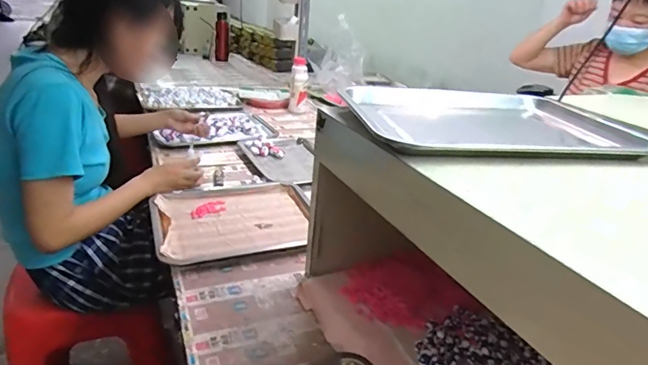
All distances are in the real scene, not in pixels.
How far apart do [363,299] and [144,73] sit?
726 mm

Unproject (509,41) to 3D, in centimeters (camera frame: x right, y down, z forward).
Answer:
(101.2, -77.0, 241.3)

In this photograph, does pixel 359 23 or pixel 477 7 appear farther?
pixel 477 7

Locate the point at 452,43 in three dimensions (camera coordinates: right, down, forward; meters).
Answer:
(0.687, -0.742, 2.364)

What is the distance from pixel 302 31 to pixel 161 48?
89.9cm

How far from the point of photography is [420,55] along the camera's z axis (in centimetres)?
236.1

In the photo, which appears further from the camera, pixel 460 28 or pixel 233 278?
pixel 460 28

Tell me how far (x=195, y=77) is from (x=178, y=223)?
158.6cm

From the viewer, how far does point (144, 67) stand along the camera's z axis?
3.255ft

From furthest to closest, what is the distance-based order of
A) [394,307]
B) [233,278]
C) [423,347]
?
[233,278] > [394,307] > [423,347]

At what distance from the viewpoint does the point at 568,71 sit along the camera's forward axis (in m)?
1.478

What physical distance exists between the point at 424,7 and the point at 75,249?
1912 mm

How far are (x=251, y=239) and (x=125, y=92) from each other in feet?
6.441

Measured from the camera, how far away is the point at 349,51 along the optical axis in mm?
1752

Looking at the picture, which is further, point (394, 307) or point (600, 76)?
point (600, 76)

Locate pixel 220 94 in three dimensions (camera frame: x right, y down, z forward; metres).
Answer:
(-0.394, -0.335, 1.683)

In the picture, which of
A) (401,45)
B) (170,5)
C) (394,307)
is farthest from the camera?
(401,45)

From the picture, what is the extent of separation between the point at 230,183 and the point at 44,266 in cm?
40.6

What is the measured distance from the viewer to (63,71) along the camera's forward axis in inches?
31.00

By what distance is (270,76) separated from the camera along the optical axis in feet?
7.206

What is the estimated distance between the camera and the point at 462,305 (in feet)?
2.099

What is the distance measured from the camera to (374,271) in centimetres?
68.3

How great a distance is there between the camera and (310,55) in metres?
1.834
